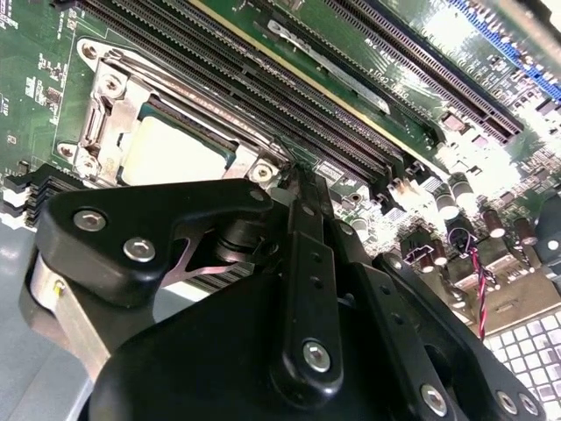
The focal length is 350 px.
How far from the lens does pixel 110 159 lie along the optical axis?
0.520ft

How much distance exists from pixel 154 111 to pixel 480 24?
0.121 metres

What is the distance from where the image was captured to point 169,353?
61mm

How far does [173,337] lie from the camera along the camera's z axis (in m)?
0.064

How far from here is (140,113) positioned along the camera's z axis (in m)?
0.143

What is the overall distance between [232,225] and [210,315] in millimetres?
39

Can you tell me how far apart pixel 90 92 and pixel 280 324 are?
131 millimetres

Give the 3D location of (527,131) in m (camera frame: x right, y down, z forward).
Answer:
(0.097, -0.030, 0.134)

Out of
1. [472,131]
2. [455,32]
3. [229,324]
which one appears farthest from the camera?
[472,131]

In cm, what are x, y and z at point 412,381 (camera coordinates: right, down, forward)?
(2.6, 3.4, 6.7)

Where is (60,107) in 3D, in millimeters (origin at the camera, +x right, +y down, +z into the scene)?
(-96, -44, 152)

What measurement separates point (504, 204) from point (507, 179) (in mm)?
15

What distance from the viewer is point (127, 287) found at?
70mm

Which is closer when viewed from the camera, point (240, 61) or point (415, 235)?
point (240, 61)

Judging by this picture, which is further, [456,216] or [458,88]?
[456,216]

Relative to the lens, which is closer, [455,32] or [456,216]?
[455,32]

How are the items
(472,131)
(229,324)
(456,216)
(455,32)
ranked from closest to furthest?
(229,324)
(455,32)
(472,131)
(456,216)

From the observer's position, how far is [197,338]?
6.6 cm

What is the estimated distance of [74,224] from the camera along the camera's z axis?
0.073 m

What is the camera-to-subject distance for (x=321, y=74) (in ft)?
0.341

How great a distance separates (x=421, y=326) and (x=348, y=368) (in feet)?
0.125

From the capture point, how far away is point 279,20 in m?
0.111

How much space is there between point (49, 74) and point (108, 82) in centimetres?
3.0
